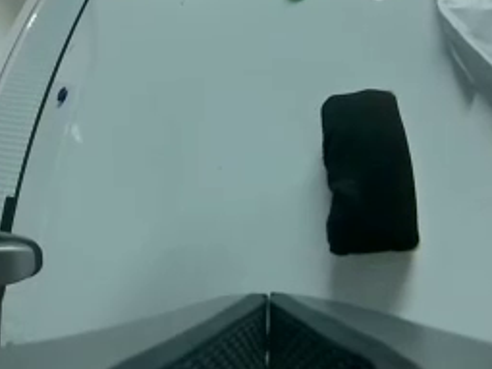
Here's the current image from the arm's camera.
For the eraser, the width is 54 millimeters.
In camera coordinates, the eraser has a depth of 174 millimeters.
